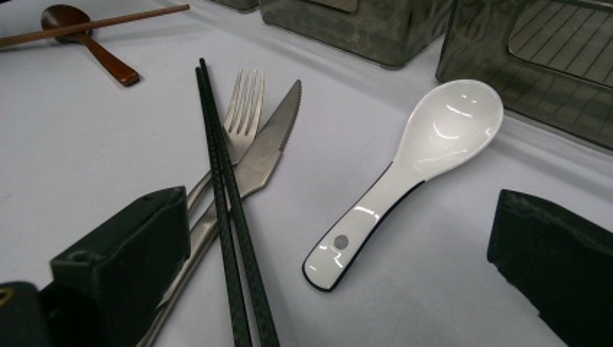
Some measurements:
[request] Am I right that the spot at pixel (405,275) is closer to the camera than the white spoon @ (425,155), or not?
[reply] yes
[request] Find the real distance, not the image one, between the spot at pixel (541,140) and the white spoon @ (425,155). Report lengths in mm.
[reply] 68 mm
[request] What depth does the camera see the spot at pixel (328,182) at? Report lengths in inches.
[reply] 6.4 in
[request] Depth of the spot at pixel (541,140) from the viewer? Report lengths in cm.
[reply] 16.6 cm
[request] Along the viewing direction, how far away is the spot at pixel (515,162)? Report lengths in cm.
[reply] 15.8 cm
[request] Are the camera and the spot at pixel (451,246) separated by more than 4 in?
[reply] yes
